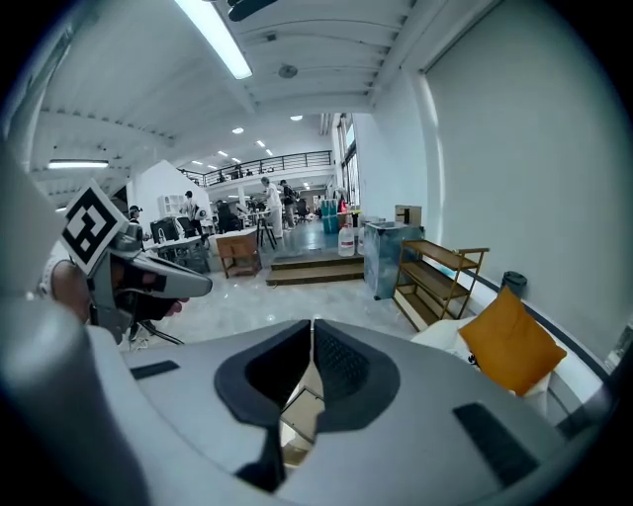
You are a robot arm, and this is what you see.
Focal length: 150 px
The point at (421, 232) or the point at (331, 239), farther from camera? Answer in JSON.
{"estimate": "point at (331, 239)"}

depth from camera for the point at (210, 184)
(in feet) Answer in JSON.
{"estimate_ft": 16.4}

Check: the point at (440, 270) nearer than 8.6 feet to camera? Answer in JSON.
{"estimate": true}

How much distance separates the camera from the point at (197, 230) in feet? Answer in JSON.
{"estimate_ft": 9.4}

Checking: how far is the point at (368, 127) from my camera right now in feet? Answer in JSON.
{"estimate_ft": 6.7}

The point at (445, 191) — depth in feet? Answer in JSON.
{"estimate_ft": 3.7}

